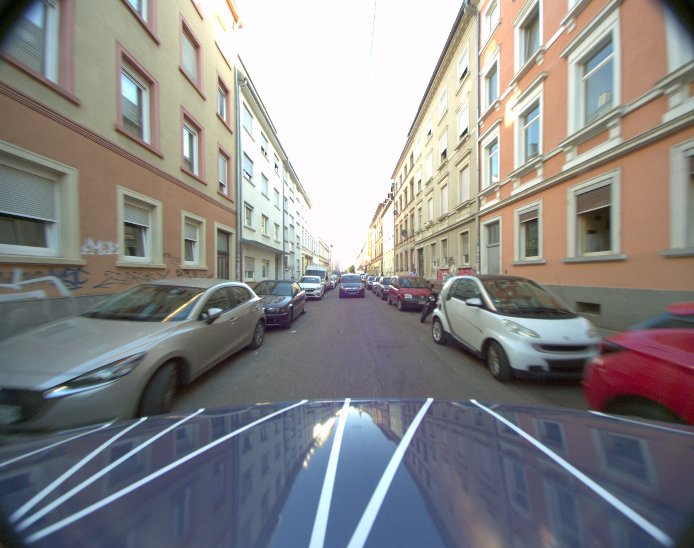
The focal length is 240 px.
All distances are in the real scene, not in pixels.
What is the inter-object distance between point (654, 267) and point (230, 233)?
13675 millimetres

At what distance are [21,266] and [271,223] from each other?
1408cm

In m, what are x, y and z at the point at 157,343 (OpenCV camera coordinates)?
(-2.18, 0.76, 2.78)

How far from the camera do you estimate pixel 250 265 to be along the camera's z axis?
14.0 m

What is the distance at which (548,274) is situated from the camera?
7.57m

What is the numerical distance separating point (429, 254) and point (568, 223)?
11.9m

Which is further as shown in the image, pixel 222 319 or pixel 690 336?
pixel 222 319

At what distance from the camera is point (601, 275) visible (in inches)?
236

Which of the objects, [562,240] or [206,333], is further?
[562,240]

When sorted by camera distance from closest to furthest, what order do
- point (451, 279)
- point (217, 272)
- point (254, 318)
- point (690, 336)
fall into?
point (690, 336) < point (254, 318) < point (217, 272) < point (451, 279)

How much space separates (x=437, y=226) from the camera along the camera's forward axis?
1700 cm

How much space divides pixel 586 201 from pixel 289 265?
805 inches

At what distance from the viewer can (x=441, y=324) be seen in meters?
5.12

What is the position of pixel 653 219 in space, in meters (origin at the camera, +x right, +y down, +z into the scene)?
(6.23, -1.16, 4.97)

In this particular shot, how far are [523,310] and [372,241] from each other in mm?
60929

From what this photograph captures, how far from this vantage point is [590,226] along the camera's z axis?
265 inches

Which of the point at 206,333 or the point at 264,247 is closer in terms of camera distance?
the point at 206,333

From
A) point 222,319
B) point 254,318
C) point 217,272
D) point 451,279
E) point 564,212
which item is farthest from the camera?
point 451,279

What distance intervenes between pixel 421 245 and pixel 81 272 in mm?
19869

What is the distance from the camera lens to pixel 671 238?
4.71m

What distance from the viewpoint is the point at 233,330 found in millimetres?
4125

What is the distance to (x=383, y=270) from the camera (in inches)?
1713

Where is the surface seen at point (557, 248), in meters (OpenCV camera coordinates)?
(6.22, -0.82, 7.26)
